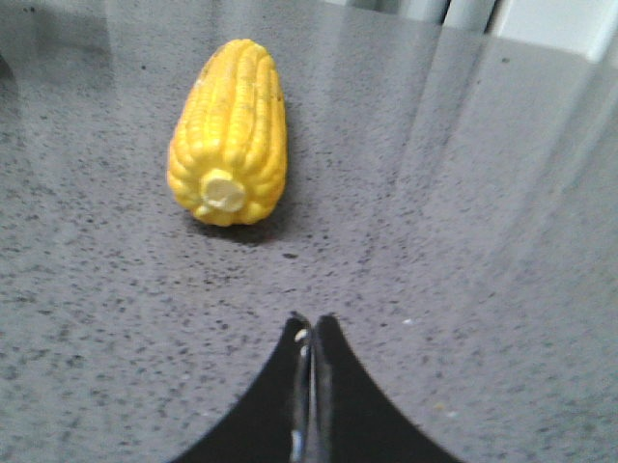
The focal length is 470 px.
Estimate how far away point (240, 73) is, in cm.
23.4
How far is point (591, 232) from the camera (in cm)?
26.5
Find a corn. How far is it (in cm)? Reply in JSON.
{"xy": [228, 145], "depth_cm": 18.2}
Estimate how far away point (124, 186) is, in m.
0.22
